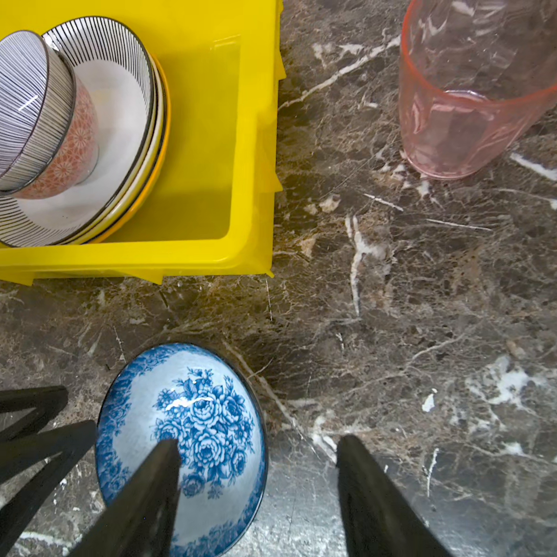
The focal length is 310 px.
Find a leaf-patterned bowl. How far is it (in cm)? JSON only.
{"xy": [176, 396], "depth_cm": 23.2}
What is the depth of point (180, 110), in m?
0.30
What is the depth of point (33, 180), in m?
0.22
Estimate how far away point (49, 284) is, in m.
0.32
